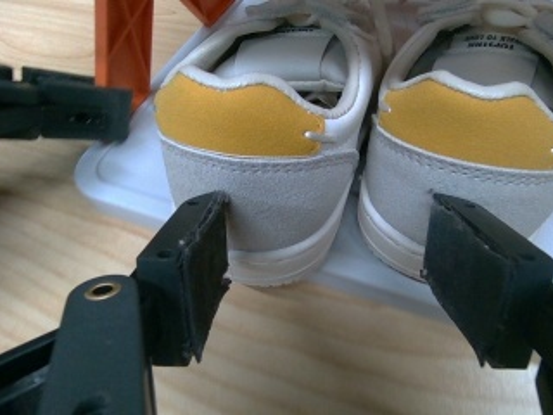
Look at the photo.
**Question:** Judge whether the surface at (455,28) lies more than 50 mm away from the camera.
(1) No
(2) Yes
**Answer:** (2) Yes

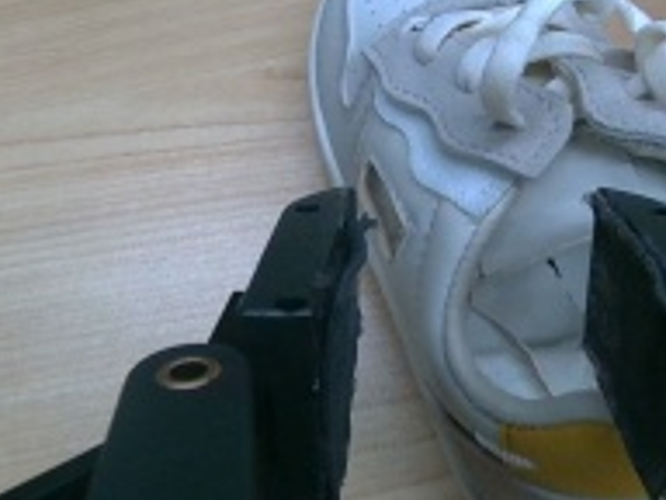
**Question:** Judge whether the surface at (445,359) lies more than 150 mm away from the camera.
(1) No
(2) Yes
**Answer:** (1) No

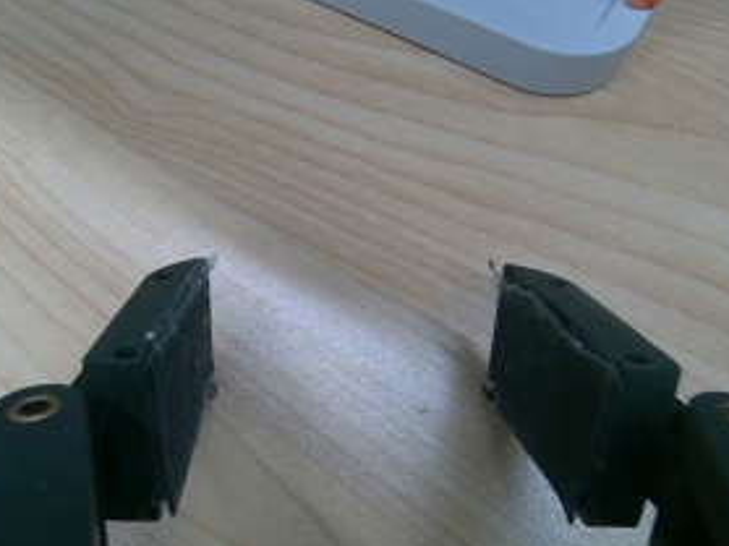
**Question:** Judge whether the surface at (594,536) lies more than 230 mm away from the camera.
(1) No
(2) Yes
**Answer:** (1) No

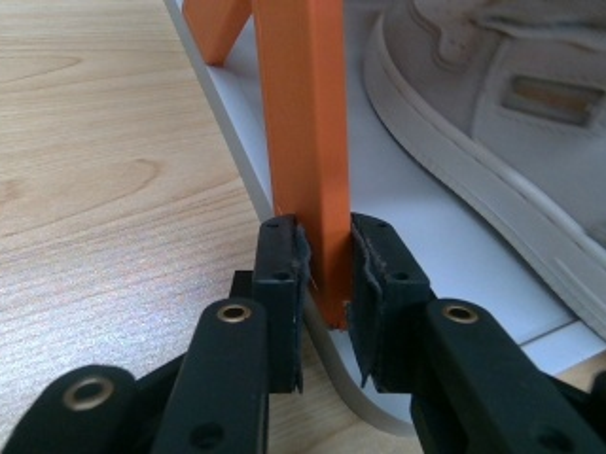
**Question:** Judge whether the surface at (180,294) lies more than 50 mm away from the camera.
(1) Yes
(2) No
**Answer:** (1) Yes

